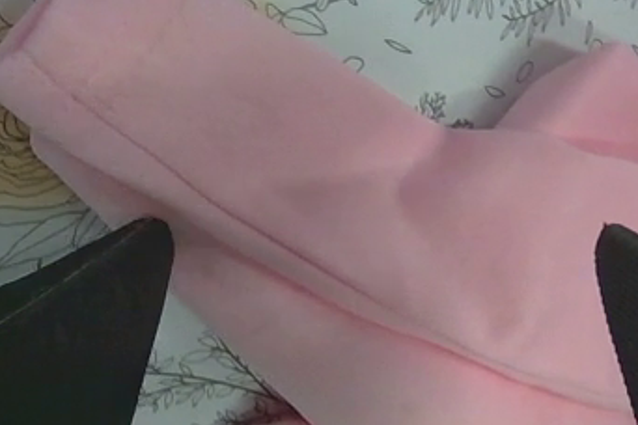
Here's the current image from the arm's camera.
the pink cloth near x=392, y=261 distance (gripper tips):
2 cm
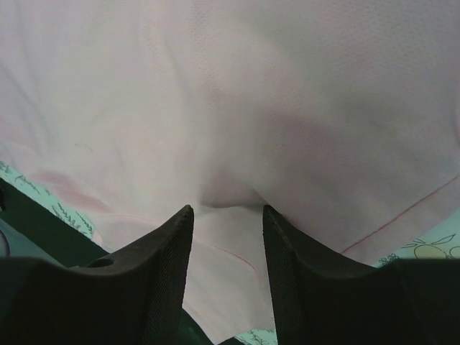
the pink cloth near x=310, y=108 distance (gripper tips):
7 cm
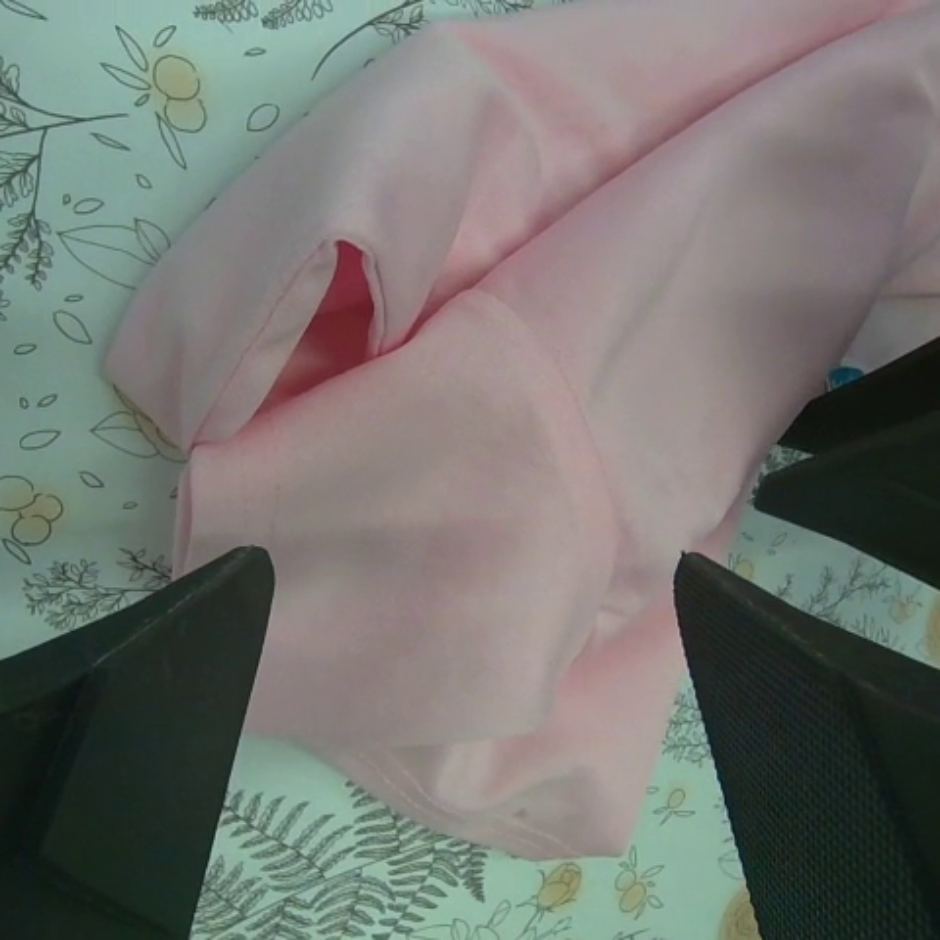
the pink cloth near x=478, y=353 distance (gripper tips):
6 cm
